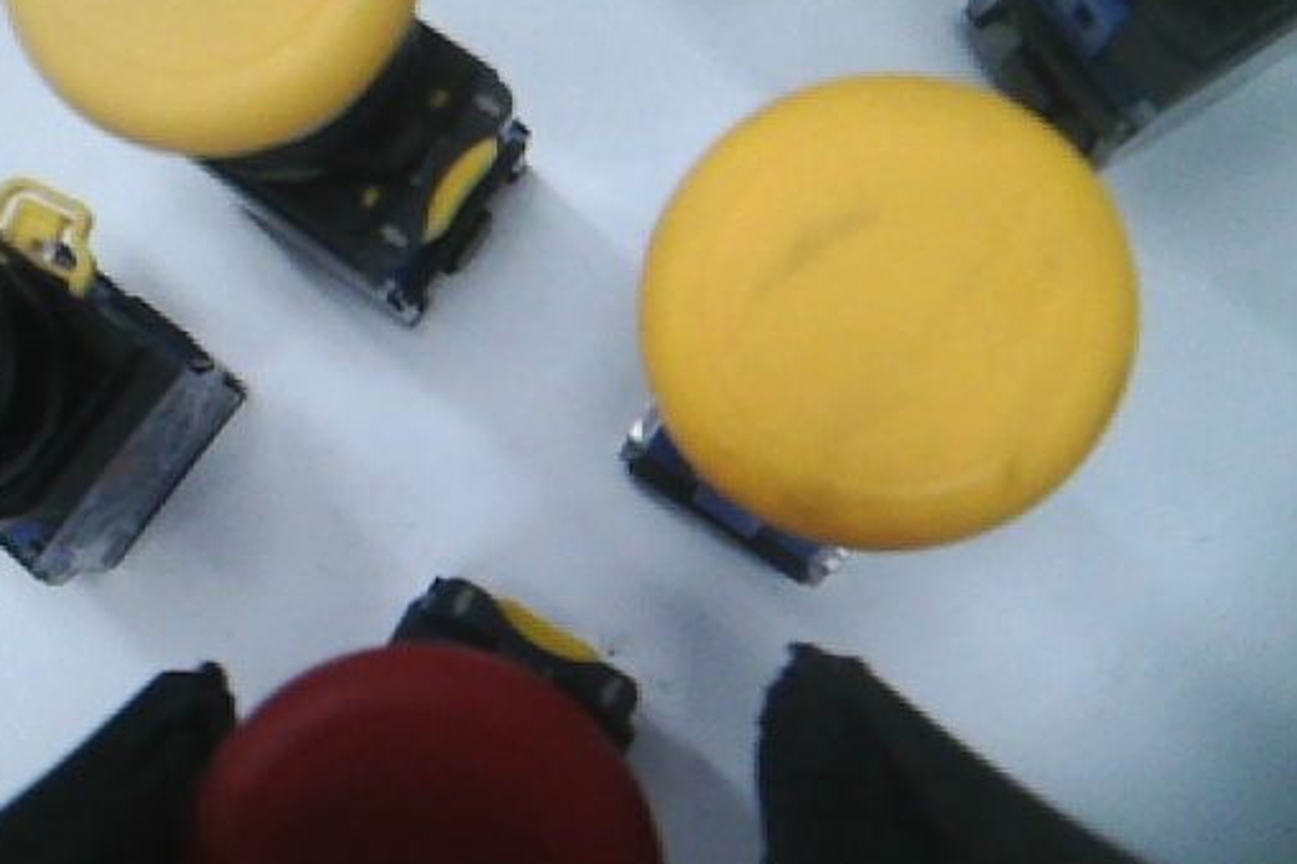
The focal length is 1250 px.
**Is the yellow button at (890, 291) less broad than 2 cm? (yes/no)**
No.

**If the camera stays put, does the yellow button need to go right or left to end up horizontally centred?**
left

